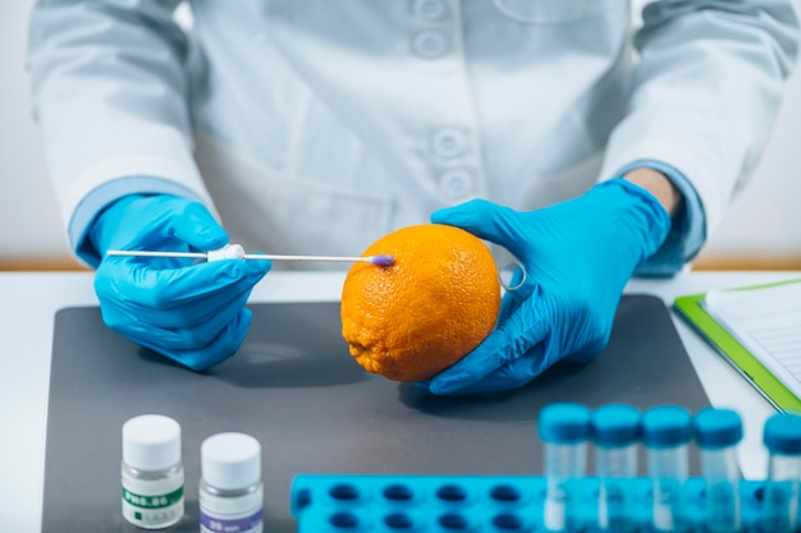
Query: Compute the depth of the small white bottle near (152, 472) in camera coordinates. Reply in plain English.
Result: It's 0.763m away.
Query: What's the camera depth reading for the blue nitrile glove near (555, 281)? Reply in plain English.
Result: I'd estimate 0.929m.
Query: For this image, determine the depth of the orange fruit near (420, 302). Reply in plain English.
Result: It's 0.855m away.
Query: is the bottle cap near (230, 460) closer than 0.5m to the camera
(Y/N)
Result: N
